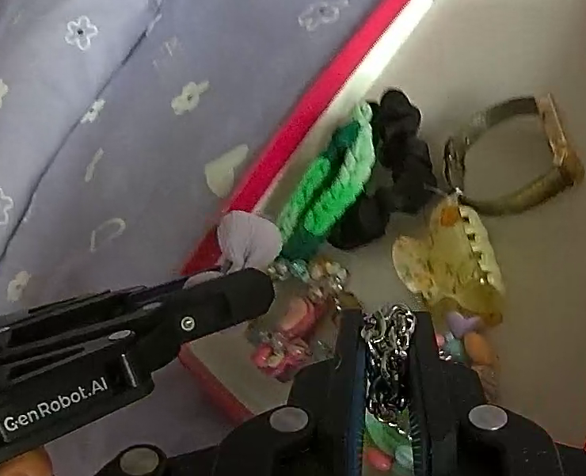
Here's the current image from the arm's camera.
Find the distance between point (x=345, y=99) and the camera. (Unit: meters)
Maybe 0.284 m.
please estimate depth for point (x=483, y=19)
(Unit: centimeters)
It's 25.0 cm away.
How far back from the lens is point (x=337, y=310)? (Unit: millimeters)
Roughly 199 mm.
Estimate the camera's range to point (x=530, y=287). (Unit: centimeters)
Estimated at 15.0 cm.
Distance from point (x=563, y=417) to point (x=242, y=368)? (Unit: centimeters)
That's roughly 14.1 cm.
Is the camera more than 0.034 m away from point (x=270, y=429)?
yep
